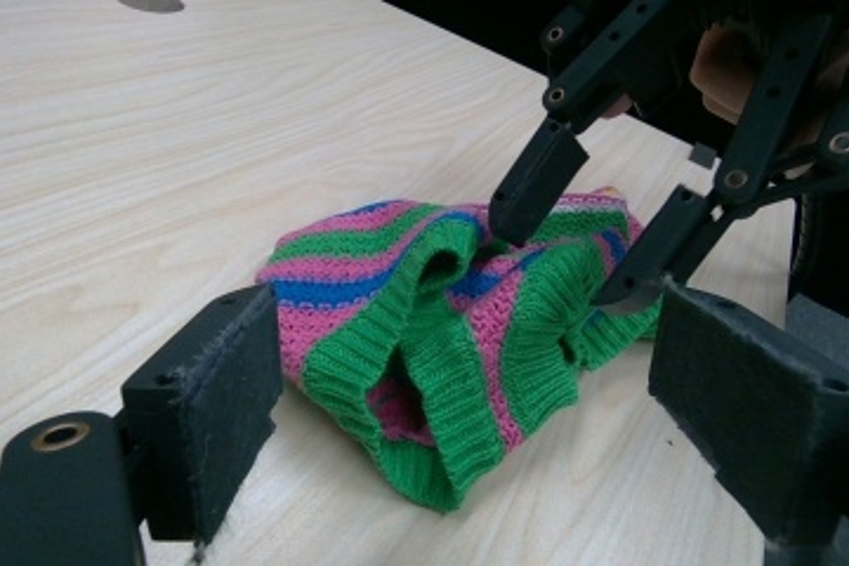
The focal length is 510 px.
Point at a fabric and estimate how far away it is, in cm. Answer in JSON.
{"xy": [444, 331], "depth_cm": 16.0}
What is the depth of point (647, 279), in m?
0.137
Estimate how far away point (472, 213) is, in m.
0.174
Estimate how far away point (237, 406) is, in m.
0.082
